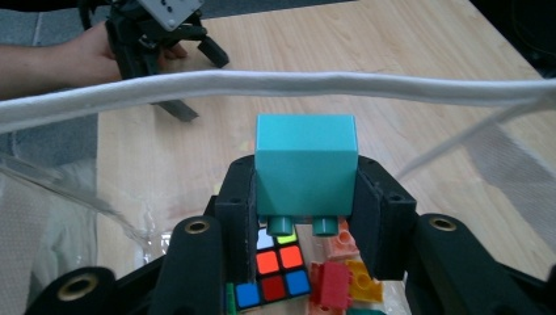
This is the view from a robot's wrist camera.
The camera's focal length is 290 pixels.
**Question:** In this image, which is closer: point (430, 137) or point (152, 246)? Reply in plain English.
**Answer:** Pretty sure it's point (152, 246).

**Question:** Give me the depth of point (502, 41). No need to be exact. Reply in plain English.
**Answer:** Point (502, 41) sits about 44 cm away.

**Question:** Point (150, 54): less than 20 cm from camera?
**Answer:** no

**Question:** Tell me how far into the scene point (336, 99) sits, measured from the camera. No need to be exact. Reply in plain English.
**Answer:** Roughly 36 cm.

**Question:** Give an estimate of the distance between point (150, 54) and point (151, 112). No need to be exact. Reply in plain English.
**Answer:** Roughly 7 cm in a straight line.

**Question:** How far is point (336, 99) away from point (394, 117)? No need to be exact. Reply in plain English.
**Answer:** Looks like 8 cm.

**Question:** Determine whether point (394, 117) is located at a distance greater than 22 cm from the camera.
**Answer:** yes

